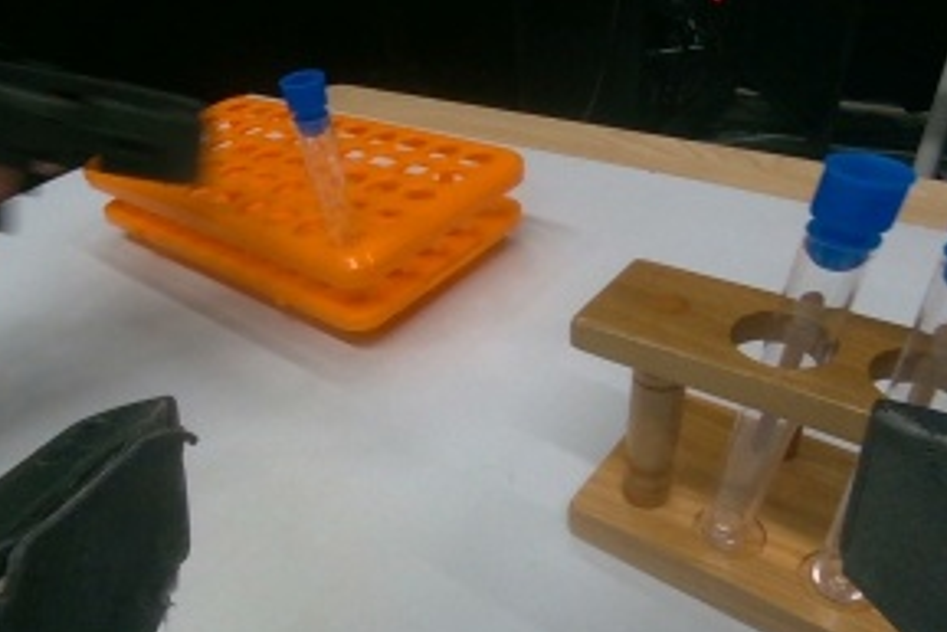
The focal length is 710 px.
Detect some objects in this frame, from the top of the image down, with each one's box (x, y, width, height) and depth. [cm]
1. test tube with blue cap: [279, 69, 75, 177]; 25.5 cm
2. test tube with blue cap: [698, 151, 216, 406]; 13.2 cm

